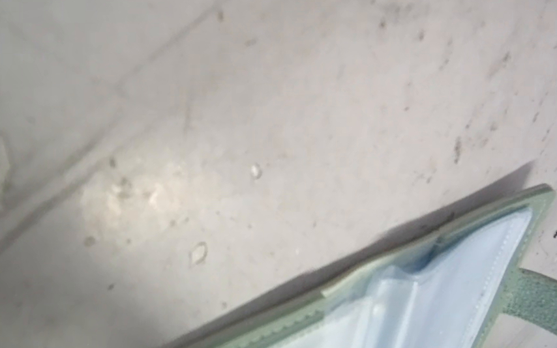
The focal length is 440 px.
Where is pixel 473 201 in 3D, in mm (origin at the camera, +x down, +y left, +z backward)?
(8, -53, -136)

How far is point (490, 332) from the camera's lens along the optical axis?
20.2 cm

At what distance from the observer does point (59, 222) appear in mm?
56

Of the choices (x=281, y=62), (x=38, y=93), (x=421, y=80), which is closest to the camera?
(x=38, y=93)

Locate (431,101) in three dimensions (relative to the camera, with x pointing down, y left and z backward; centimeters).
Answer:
(-1.4, -3.1, -10.0)

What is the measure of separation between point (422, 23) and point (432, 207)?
0.049m

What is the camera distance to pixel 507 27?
0.107 metres

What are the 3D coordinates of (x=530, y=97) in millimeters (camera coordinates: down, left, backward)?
(-18, -64, -130)

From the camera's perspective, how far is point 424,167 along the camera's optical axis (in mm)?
110

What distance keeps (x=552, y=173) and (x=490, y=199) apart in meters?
0.041

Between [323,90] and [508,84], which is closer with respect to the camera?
[323,90]

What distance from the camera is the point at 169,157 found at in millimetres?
63

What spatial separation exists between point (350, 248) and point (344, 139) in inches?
1.13

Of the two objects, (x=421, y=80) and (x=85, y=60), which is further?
(x=421, y=80)

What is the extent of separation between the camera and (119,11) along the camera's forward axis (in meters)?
0.051

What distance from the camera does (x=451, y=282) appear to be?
13.9cm

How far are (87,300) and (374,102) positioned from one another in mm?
61

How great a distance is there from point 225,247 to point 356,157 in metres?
0.032

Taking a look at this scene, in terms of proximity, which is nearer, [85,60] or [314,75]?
[85,60]

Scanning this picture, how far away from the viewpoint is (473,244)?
13.8 centimetres

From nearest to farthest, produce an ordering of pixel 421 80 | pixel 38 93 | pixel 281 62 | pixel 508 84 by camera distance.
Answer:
pixel 38 93, pixel 281 62, pixel 421 80, pixel 508 84

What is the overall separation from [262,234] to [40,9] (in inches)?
2.08

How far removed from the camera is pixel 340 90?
80 mm
